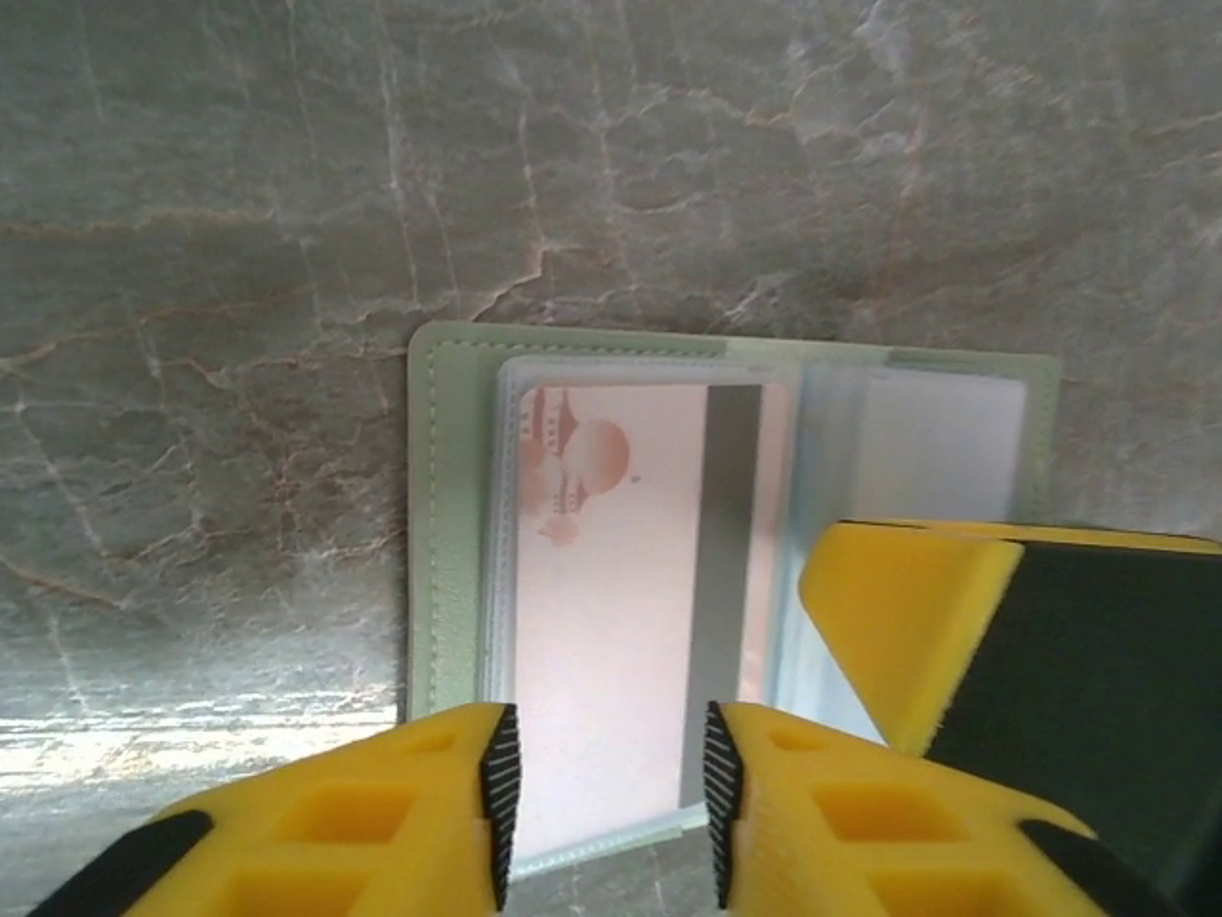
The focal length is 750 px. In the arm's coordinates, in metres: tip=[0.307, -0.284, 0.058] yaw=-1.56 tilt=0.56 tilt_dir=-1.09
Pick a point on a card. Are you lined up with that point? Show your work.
Card: at (621, 631)
Spot straight below the gripper: (495, 620)
Gap right in the picture ≈ 0.024 m
Gap up in the picture ≈ -0.007 m
Picture right, in the arm's axes = (cos(yaw), sin(yaw)) = (cos(-1.56), sin(-1.56)) = (0.011, -1.000)
Picture up, in the arm's axes = (-sin(yaw), cos(yaw)) = (1.000, 0.011)
Move = gap right · picture right + gap up · picture up = 0.024 · (0.011, -1.000) + (-0.007) · (1.000, 0.011) = (-0.007, -0.024) m
Target = tip + move = (0.307, -0.284) + (-0.007, -0.024) = (0.300, -0.308) m
Length of the move = √((-0.007)² + (-0.024)²) = 0.025 m
Lined up (within 0.02 m)? 0.025 ≥ 0.02, so no
